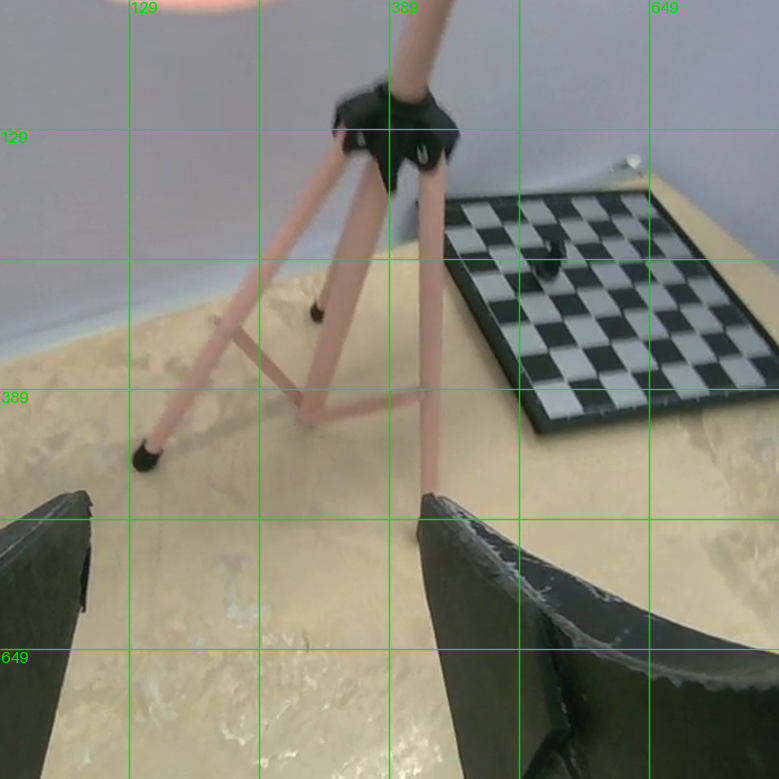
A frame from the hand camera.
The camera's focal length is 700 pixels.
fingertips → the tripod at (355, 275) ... 31 cm
